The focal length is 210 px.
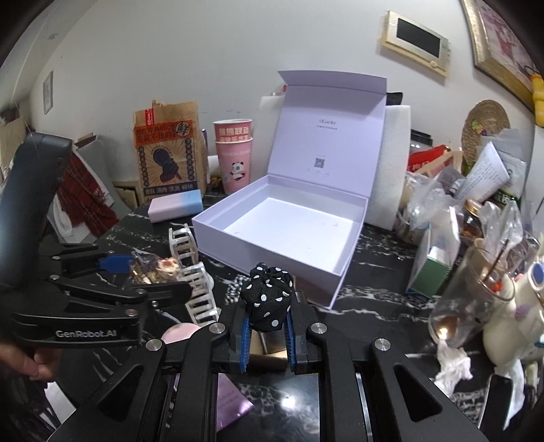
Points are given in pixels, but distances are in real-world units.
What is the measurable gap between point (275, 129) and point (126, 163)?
35.35 inches

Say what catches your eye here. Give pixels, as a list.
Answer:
- open white box [238, 235]

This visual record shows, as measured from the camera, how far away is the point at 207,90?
60.3 centimetres

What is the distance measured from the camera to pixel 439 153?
11.45 inches

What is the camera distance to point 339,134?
14.39 inches

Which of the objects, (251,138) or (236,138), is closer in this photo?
(236,138)

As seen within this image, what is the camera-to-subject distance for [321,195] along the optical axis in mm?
410

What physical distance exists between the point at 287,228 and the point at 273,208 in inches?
3.03

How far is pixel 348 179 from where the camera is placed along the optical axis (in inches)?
14.67

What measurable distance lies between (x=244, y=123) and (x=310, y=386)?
0.458 meters

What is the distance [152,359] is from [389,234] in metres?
0.426

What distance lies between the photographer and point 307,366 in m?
0.062

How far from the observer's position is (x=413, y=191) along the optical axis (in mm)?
280

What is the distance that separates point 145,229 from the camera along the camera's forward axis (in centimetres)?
38.1

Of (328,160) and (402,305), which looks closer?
(402,305)

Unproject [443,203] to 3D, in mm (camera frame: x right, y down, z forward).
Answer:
(274, -45, 240)

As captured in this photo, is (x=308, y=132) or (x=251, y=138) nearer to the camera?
(x=308, y=132)

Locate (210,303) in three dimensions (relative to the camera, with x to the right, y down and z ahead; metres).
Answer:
(-0.063, 0.078, 0.214)
